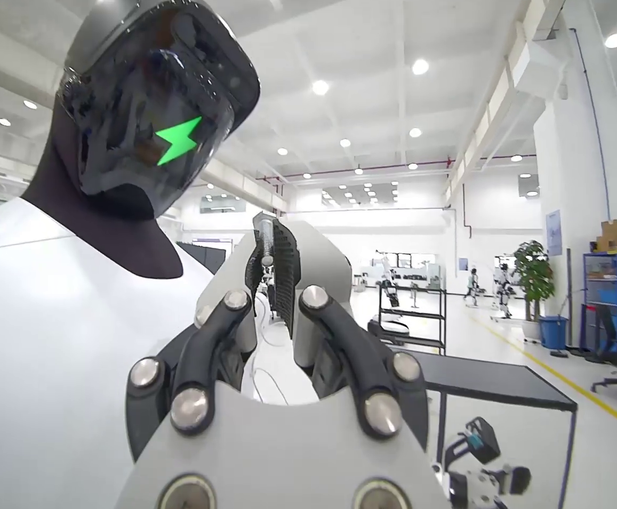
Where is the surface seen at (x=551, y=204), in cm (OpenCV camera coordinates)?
(408.0, -82.8, 429.4)

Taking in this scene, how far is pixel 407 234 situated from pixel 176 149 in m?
7.372

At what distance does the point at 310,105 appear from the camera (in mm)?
4607

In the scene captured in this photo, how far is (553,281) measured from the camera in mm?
4314

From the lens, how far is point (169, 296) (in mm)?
229

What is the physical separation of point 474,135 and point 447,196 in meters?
1.861

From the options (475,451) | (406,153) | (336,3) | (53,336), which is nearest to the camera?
(53,336)

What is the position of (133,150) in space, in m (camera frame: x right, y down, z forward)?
(-0.164, -0.096, 0.218)

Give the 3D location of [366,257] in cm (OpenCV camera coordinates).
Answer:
(148.8, 9.9, 714.8)

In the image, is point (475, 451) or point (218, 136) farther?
point (475, 451)

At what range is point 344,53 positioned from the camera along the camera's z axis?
3.549 metres

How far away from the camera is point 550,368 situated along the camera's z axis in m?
3.520

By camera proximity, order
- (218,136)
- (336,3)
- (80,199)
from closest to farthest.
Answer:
(80,199), (218,136), (336,3)

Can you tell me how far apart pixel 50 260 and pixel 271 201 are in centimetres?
732.8

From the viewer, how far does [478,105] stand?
4.797m

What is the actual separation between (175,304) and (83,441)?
0.111m

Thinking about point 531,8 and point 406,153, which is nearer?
point 531,8

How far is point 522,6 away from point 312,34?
274.7cm

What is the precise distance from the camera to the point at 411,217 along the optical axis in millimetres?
7128

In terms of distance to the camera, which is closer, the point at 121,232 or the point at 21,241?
the point at 21,241

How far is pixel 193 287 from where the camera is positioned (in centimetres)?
26.3

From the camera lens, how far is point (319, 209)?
764.2 cm

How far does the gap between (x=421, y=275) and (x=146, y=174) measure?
7.055 m
